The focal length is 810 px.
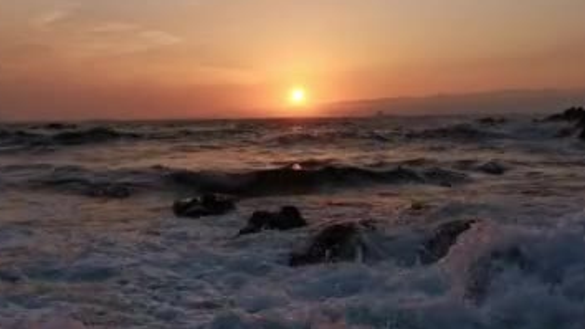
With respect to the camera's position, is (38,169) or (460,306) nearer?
(460,306)

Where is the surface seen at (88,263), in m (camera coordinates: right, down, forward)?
(-2.38, 1.15, 9.26)

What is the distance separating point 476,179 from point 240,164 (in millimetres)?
8095

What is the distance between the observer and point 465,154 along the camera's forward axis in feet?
92.1

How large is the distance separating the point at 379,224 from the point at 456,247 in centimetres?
335

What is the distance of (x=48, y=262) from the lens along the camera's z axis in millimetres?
9338

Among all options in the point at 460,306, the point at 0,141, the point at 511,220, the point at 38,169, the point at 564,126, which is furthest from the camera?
the point at 564,126

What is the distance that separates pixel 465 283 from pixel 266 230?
13.9 ft

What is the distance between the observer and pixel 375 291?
25.0 ft

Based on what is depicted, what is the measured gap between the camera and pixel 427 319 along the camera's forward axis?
6.53 m

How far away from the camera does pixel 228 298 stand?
784cm

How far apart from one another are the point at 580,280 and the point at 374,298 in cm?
191

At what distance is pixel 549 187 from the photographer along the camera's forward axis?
16765 millimetres

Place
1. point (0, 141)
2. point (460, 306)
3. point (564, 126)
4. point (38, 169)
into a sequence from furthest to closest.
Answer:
point (564, 126), point (0, 141), point (38, 169), point (460, 306)

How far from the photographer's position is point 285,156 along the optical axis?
29087 mm

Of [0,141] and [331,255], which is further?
[0,141]

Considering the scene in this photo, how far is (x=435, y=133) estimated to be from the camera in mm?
43171

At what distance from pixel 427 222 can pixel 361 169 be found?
9370 mm

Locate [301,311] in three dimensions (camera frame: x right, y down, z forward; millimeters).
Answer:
(77, 1247, 6818)

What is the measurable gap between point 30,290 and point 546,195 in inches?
405

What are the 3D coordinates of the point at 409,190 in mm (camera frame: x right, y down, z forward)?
(2497, 576, 17587)

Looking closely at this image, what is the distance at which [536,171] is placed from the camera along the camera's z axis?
21.1 meters
